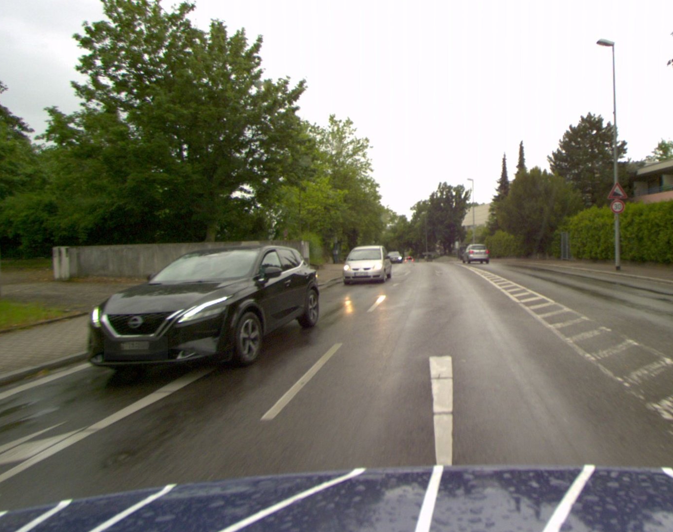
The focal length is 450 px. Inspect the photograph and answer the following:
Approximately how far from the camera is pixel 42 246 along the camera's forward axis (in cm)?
2792

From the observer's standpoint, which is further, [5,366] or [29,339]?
[29,339]

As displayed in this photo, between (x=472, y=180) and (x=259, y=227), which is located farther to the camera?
(x=472, y=180)

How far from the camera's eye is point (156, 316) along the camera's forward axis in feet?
18.8

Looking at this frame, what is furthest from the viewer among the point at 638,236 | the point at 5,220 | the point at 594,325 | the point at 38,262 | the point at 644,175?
the point at 644,175

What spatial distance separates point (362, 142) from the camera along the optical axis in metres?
50.0

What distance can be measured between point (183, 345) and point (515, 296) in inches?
345

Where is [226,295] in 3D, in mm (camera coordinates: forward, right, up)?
(6323, -1309, -372)

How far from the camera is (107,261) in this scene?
1985 centimetres

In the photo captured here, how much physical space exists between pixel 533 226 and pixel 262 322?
102ft

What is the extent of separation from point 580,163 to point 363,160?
22459mm

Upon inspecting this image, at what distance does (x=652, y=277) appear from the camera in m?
14.7

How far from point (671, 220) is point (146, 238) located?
26.3 meters

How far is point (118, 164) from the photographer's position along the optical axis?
24738 mm

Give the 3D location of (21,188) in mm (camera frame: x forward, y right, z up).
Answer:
(28686, -16320, 4336)

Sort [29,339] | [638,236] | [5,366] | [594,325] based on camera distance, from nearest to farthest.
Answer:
[594,325] < [5,366] < [29,339] < [638,236]

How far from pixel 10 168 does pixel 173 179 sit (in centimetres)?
1425

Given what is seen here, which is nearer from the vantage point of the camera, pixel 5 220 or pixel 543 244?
pixel 5 220

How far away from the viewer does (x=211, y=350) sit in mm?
5780

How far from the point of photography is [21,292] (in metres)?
15.6

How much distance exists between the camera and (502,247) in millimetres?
48721

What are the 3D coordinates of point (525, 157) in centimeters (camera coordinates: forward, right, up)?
(5059, 2339, 1336)

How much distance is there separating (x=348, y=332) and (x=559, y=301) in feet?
18.2
